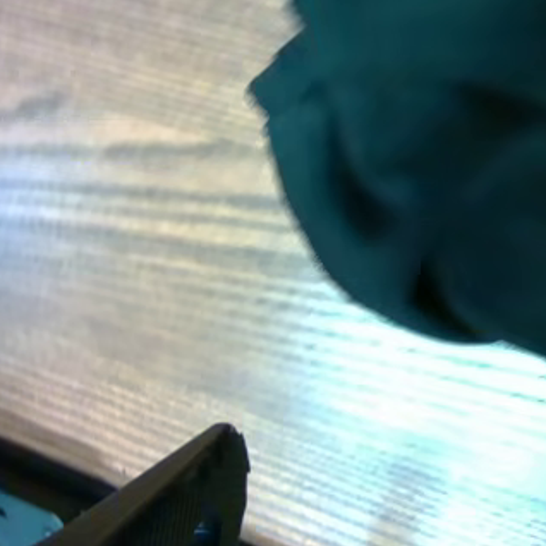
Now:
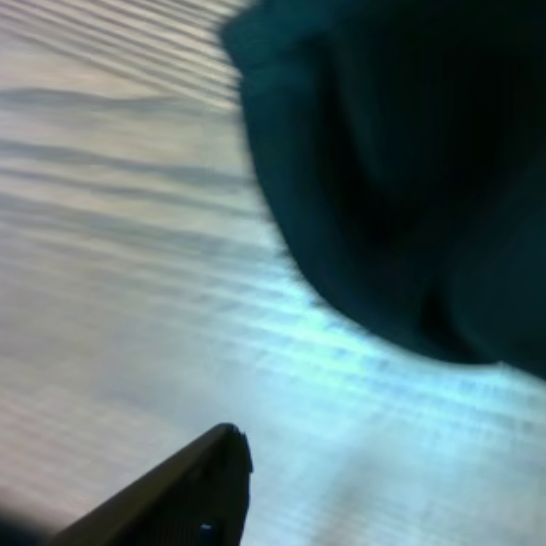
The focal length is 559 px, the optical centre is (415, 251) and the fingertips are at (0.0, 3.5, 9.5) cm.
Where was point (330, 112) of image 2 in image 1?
[334, 141]
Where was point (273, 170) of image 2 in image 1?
[299, 189]
